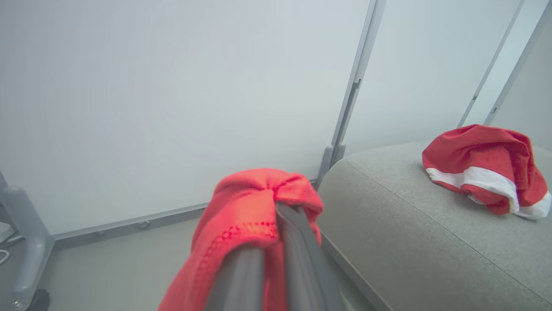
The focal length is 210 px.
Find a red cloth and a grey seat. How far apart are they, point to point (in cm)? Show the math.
Red cloth: pixel (478, 158), depth ≈ 37.7 cm
Grey seat: pixel (443, 256), depth ≈ 35.0 cm
Offset across the image ≈ 19.1 cm
Depth offset = 37.7 - 35.0 = 2.7 cm
Distance = √(offset across the image² + depth offset²) = √(19.1² + 2.7²) = 19.3 cm
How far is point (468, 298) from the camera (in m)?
0.315
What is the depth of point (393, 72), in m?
0.854
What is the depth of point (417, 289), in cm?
38.4
